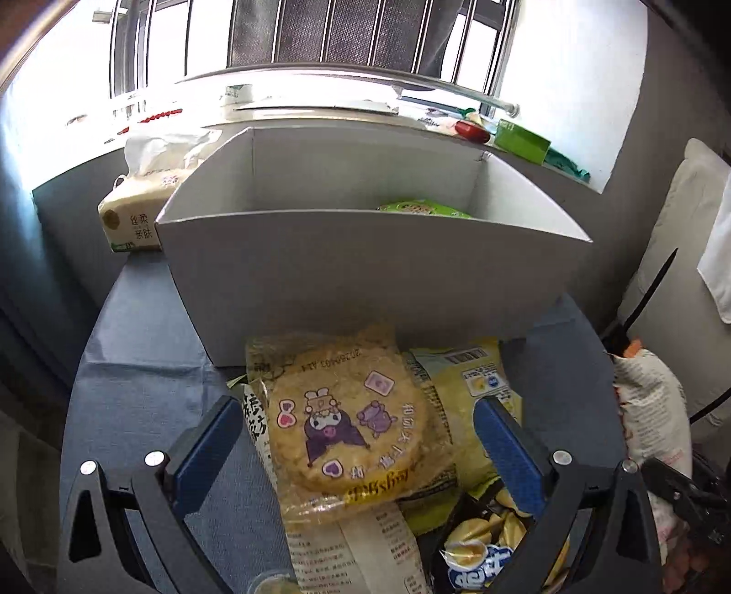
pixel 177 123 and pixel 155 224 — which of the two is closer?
pixel 155 224

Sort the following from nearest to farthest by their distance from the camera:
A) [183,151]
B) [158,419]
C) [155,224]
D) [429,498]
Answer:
[155,224] < [429,498] < [158,419] < [183,151]

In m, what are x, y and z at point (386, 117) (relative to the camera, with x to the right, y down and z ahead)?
(0.040, -0.307, 0.354)

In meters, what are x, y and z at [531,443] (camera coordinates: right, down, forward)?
(0.054, 0.040, 0.070)

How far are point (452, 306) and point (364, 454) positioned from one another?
109 mm

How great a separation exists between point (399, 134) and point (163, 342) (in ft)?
1.01

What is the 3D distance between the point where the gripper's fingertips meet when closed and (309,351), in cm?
3.1

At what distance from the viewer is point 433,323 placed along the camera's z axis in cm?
18.3

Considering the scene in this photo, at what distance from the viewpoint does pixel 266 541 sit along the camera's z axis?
11.4 cm

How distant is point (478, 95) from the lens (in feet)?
1.97

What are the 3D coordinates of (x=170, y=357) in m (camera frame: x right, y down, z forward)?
(-0.147, 0.032, 0.181)

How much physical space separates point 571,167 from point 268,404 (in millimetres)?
728

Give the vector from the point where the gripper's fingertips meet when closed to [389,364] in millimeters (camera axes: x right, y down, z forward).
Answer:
(14, -12, 2)

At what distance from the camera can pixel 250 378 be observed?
126mm

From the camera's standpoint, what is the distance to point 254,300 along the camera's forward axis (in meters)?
0.14

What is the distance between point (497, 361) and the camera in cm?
16.0

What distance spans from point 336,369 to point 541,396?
18.8 cm

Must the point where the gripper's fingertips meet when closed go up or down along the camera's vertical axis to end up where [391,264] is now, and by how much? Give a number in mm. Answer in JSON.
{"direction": "up", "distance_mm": 60}

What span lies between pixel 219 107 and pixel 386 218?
0.55m

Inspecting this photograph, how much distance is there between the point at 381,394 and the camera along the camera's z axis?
12.3cm

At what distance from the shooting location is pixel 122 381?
0.16 meters

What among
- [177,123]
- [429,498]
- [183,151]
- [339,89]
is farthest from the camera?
[339,89]

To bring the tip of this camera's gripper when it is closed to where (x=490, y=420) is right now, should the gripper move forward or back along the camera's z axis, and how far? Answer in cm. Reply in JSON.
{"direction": "back", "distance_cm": 4.0}

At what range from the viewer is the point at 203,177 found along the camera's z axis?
5.93 inches

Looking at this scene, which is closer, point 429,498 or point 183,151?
point 429,498

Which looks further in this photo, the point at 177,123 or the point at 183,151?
the point at 177,123

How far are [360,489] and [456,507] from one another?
64 millimetres
